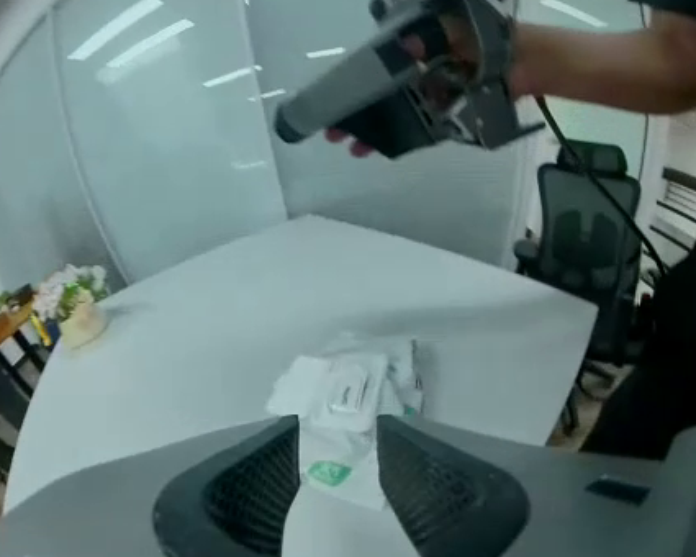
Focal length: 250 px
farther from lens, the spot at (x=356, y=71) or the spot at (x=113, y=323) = spot at (x=113, y=323)
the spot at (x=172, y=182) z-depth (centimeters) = 102.9
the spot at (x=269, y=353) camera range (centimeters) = 37.3
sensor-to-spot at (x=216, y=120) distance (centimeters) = 89.8
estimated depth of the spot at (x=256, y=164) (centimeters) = 100.5
